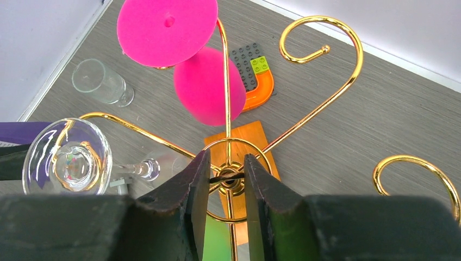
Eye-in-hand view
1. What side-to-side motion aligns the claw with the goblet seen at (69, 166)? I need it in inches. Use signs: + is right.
-4
